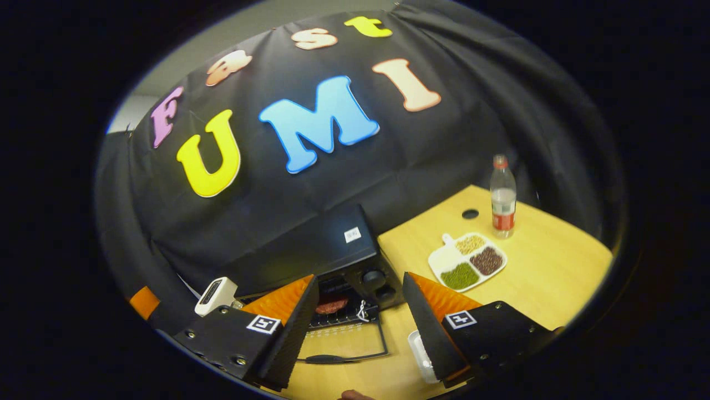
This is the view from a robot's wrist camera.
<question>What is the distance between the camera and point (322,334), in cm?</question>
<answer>about 29.4 centimeters</answer>
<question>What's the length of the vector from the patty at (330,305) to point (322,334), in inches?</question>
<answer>about 3.6 inches</answer>
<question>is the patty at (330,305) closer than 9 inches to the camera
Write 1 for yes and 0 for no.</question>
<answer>0</answer>
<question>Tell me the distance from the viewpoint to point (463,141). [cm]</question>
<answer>about 55.6 centimeters</answer>
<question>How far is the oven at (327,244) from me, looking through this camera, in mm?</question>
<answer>about 326 millimeters</answer>
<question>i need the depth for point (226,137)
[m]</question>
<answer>about 0.467 meters</answer>
